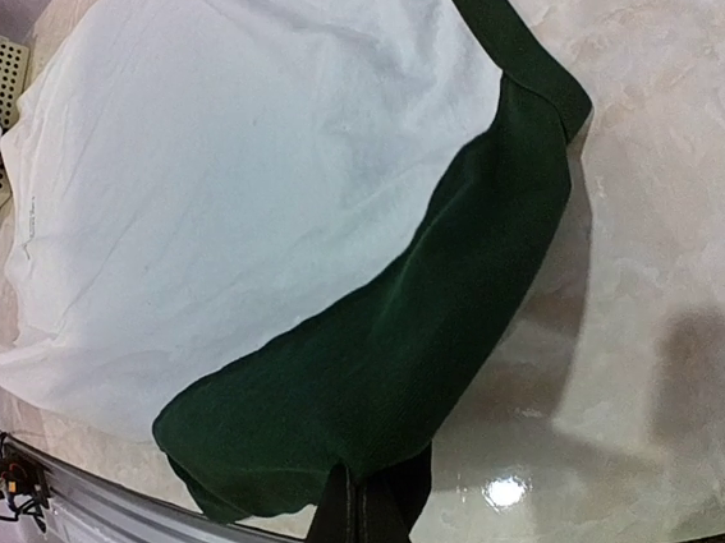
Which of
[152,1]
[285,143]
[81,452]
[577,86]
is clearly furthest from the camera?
[81,452]

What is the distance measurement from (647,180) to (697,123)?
0.037m

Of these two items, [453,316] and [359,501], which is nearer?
[359,501]

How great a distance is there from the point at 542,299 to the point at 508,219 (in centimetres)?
4.3

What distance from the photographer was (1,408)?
540 mm

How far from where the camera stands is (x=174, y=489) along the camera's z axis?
29.5 centimetres

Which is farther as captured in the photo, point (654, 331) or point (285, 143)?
point (285, 143)

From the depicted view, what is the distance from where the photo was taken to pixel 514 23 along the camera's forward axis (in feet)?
0.587

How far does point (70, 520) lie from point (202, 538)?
0.299 m

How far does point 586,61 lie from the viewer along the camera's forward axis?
0.165 m

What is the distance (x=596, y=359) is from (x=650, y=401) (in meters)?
0.032

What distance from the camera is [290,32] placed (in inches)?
9.56

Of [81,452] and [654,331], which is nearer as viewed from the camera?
[654,331]

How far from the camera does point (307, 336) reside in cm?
21.6

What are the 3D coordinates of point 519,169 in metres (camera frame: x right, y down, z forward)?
(0.064, -0.041, 0.167)

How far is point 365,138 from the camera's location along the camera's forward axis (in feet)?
0.715

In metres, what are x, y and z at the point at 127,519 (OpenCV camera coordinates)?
(-0.227, 0.244, 0.335)

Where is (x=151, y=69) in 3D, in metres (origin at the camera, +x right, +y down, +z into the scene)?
(-0.180, -0.172, 0.315)

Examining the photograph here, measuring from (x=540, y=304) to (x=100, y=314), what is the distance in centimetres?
34.9

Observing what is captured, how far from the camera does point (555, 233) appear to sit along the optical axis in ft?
0.545

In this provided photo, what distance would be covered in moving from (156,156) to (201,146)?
0.055 meters

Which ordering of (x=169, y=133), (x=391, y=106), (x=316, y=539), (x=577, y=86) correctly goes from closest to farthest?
1. (x=316, y=539)
2. (x=577, y=86)
3. (x=391, y=106)
4. (x=169, y=133)

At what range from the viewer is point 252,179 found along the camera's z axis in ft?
0.833
